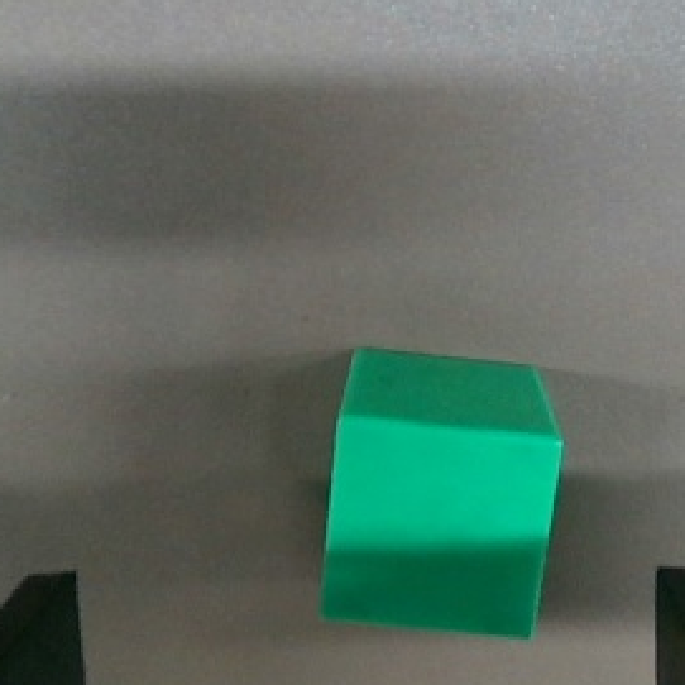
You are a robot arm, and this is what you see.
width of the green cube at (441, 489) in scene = 3.3 cm
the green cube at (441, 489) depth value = 14.1 cm
